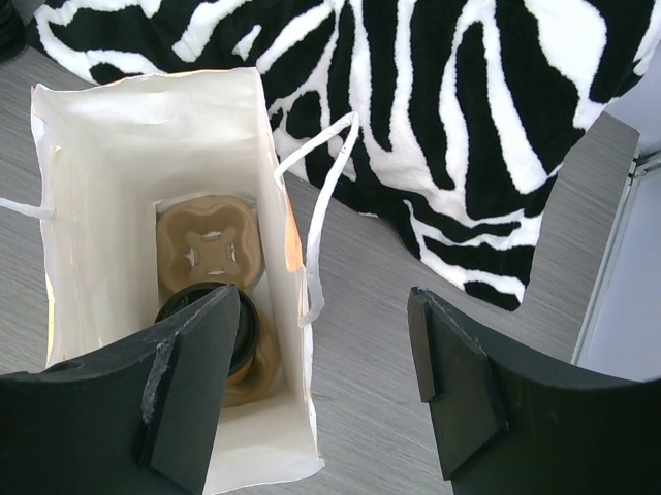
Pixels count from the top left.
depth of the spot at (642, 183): 616 mm
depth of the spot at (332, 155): 459 mm
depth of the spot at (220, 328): 124 mm
